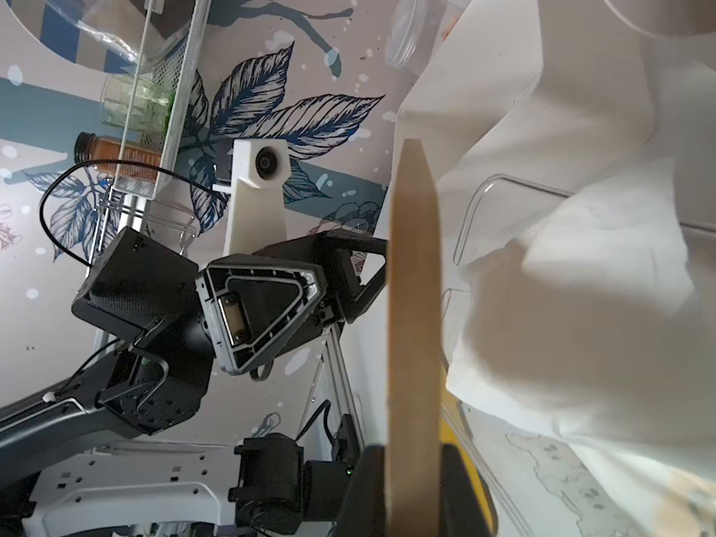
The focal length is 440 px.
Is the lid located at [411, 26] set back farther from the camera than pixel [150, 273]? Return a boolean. true
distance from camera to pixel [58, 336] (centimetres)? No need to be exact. The depth is 79 centimetres.
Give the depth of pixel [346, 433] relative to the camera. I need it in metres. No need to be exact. About 0.65 metres from the camera.
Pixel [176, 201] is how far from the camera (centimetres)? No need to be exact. Looks like 72 centimetres.
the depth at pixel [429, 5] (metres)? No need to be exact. That's 0.44 metres.
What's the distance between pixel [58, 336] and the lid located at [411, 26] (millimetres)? The distance is about 726 millimetres.
